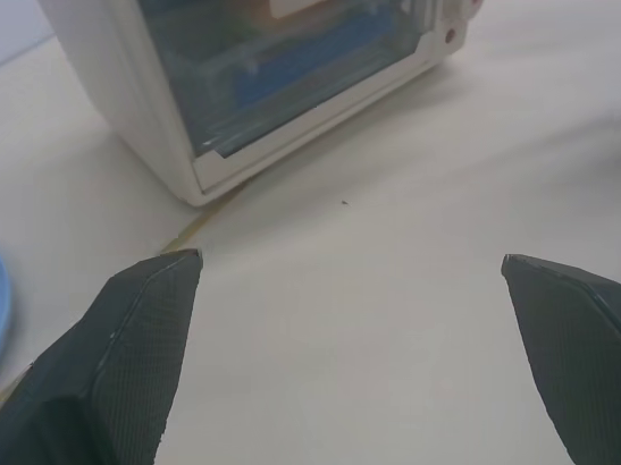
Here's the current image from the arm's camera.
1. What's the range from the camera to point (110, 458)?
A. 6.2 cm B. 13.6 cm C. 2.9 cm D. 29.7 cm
A.
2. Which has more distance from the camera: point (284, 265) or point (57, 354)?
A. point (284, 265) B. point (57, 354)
A.
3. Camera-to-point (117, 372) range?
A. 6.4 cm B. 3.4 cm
A.
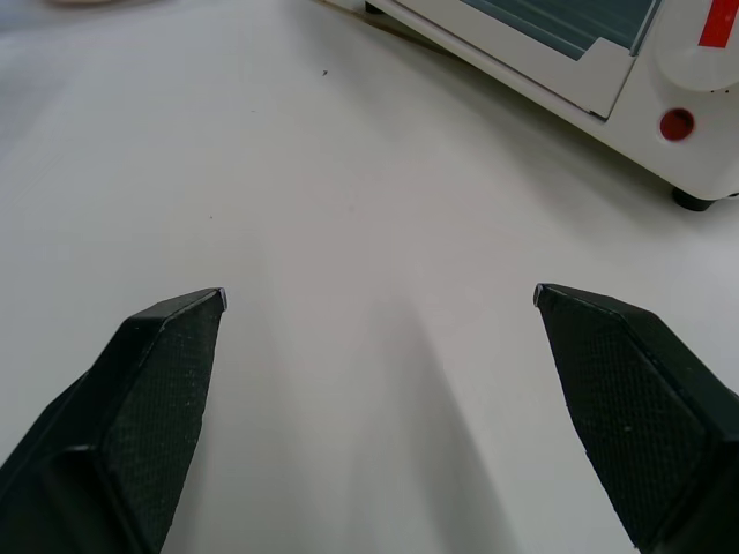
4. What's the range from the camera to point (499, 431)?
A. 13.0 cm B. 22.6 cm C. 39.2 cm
A.
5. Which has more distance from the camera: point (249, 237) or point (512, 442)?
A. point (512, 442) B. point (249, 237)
B.
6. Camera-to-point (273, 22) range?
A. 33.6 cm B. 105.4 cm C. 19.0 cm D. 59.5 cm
A.
